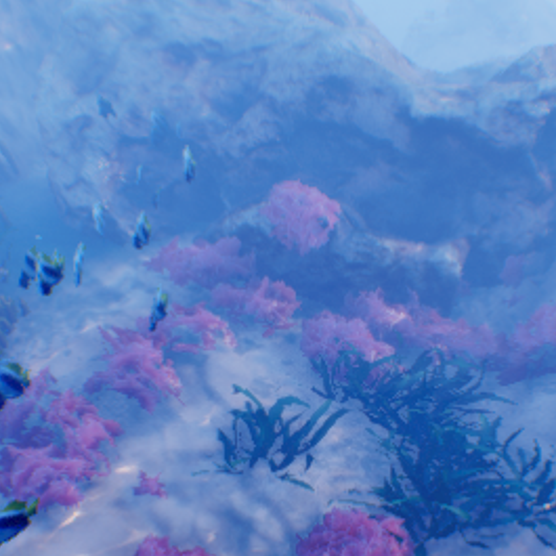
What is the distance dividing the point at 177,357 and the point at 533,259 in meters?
6.62

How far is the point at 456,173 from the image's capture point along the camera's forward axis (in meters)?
12.8

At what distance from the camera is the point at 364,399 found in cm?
933

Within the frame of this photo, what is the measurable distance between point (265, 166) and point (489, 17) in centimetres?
2208

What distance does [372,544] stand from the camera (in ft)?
22.4

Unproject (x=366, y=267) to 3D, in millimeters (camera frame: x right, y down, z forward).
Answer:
(1530, -95, 11579)

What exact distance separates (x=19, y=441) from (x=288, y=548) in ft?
12.6

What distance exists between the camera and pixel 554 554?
23.1ft

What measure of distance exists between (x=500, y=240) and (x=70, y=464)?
27.1 feet

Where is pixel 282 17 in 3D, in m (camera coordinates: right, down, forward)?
(0.16, -5.34, 15.55)

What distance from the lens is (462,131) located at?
1218 cm

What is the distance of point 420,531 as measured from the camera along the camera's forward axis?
7.48 meters

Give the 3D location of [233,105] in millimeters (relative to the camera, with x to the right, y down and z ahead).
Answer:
(-846, -3352, 14663)

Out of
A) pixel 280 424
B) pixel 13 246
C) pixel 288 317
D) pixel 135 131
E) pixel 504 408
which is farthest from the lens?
pixel 135 131

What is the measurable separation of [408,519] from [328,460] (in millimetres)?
1522

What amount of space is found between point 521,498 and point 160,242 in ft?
27.0

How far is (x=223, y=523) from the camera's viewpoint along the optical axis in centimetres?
771

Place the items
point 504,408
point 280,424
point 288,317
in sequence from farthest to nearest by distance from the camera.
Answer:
point 288,317 → point 504,408 → point 280,424

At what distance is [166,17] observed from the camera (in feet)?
51.2

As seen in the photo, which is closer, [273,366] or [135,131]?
[273,366]

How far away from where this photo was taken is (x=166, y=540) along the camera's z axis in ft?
23.1

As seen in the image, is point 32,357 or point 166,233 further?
point 166,233

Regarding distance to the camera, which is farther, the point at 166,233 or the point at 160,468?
the point at 166,233
